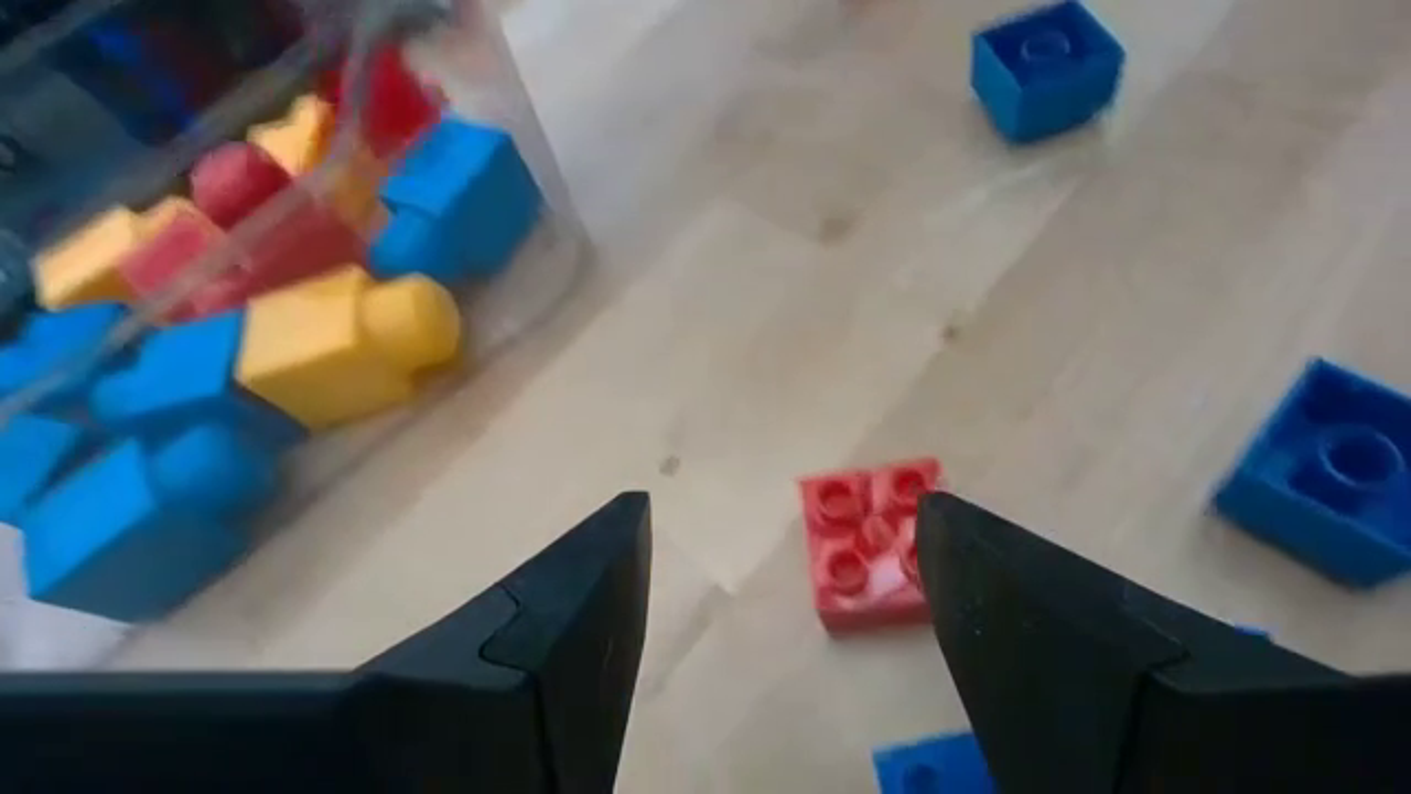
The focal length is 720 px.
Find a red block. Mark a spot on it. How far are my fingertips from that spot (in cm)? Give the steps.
Where the fingertips would meet: at (777, 529), depth ≈ 11.0 cm
Red block: at (860, 503), depth ≈ 16.1 cm
Ahead = object depth - fingertip depth = 16.1 - 11.0 = 5.1 cm
Right of the fingertips ≈ 2.4 cm
Down from the fingertips ≈ 0.3 cm
Total distance = sqrt(ahead^2 + right^2 + down^2) = sqrt(5.1^2 + 2.4^2 + 0.3^2) = 5.6 cm
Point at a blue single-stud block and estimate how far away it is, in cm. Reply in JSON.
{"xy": [1046, 56], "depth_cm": 21.2}
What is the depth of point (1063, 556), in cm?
8.0
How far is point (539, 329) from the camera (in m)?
0.23
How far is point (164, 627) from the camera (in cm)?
21.5
